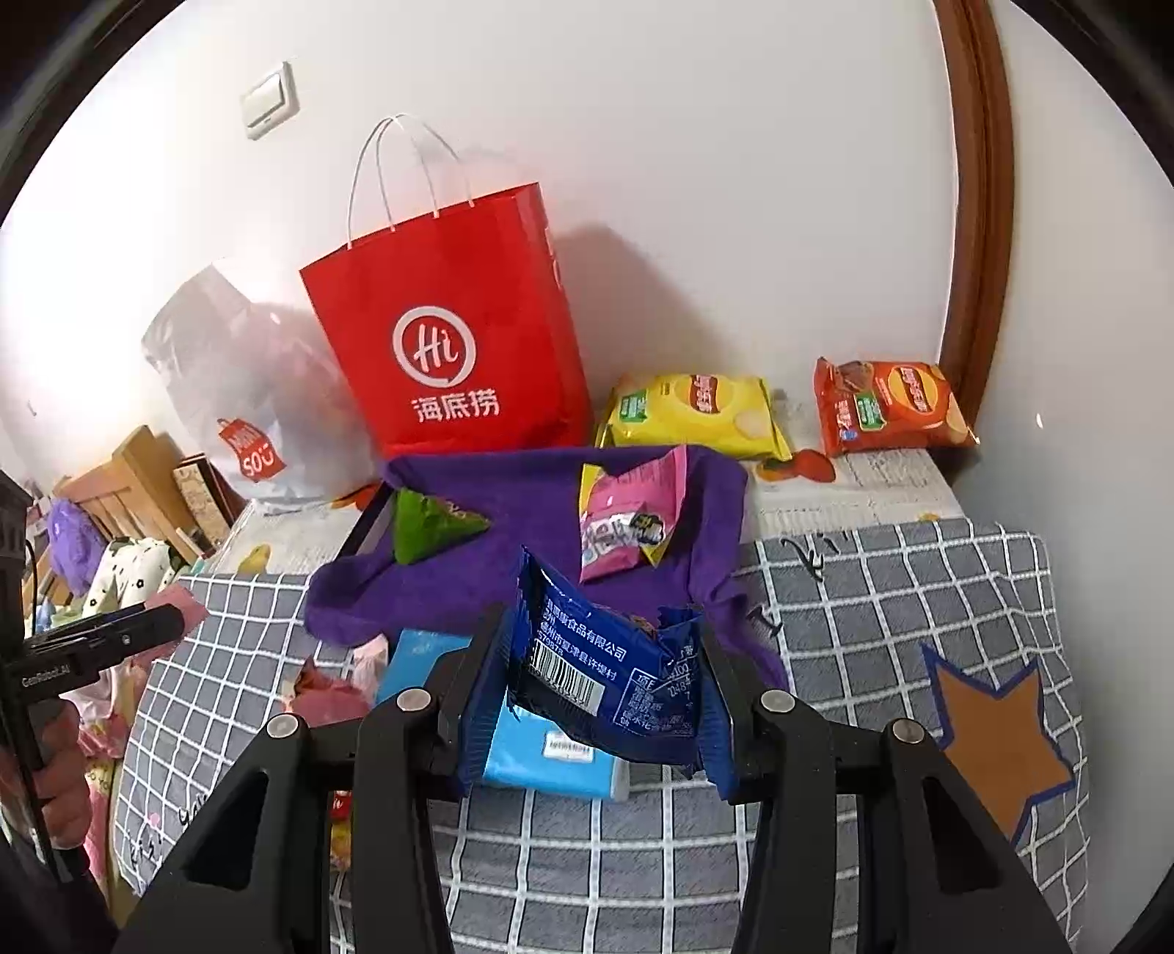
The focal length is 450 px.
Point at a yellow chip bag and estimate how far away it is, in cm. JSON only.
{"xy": [719, 412], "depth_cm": 44.4}
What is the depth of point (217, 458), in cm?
45.2
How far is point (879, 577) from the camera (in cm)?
31.1
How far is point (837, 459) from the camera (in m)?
0.430
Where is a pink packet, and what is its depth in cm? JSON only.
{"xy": [629, 514], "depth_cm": 33.3}
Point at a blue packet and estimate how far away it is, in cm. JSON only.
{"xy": [617, 680], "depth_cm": 9.9}
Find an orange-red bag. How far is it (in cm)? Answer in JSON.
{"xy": [874, 405], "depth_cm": 41.4}
